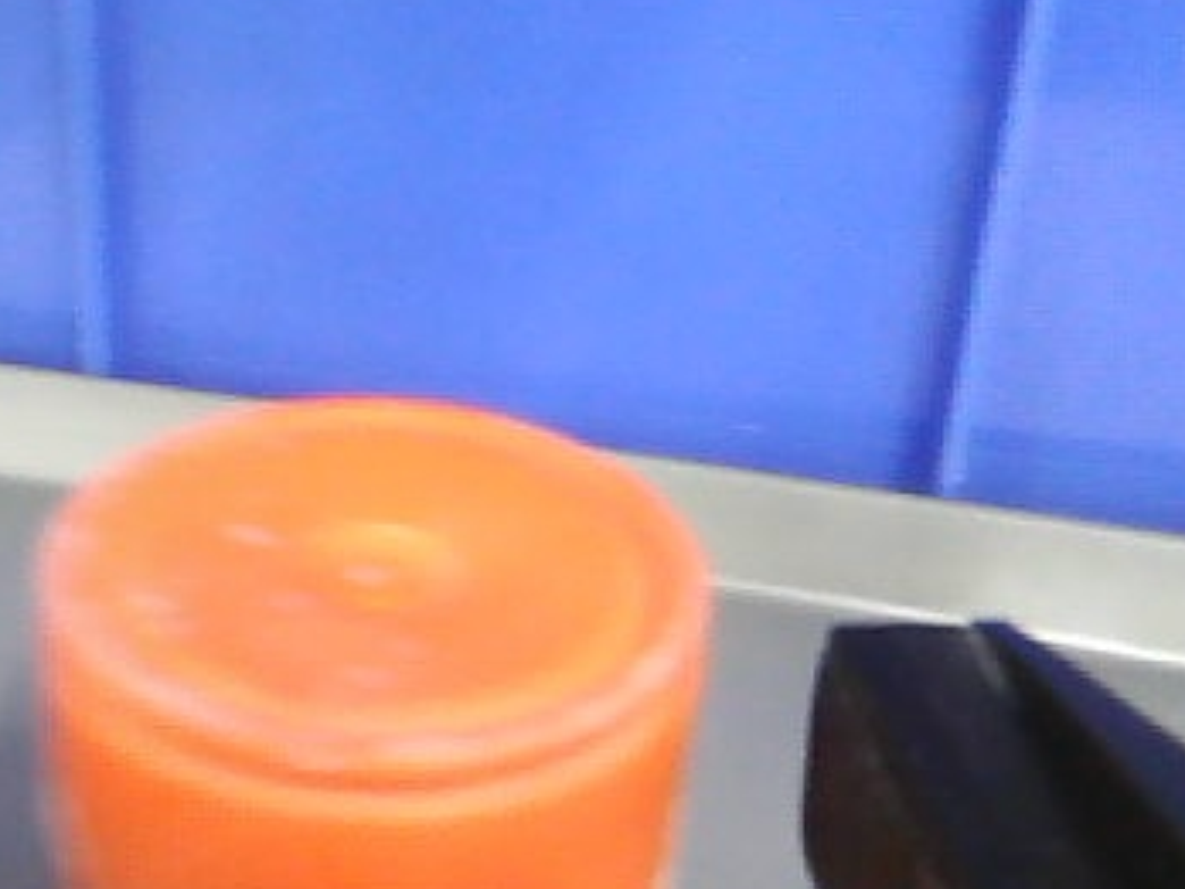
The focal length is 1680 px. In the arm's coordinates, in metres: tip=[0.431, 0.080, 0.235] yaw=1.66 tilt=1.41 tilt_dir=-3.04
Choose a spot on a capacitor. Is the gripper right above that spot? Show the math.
Capacitor: pixel (369, 710)
Spot straight below the gripper: (348, 695)
Gap right in the image ≈ 0.002 m
Gap up in the image ≈ -0.014 m
Image right, in the arm's axes = (cos(yaw), sin(yaw)) = (cos(1.66), sin(1.66)) = (-0.089, 0.996)
Image up, in the arm's axes = (-sin(yaw), cos(yaw)) = (-0.996, -0.089)
Move = gap right × image right + gap up × image up = 0.002 × (-0.089, 0.996) + (-0.014) × (-0.996, -0.089) = (0.014, 0.003) m
Target = tip + move = (0.431, 0.080) + (0.014, 0.003) = (0.445, 0.083) m
Length of the move = √(0.014² + 0.003²) = 0.014 m
Lined up (within 0.02 m)? 0.014 < 0.02, so yes
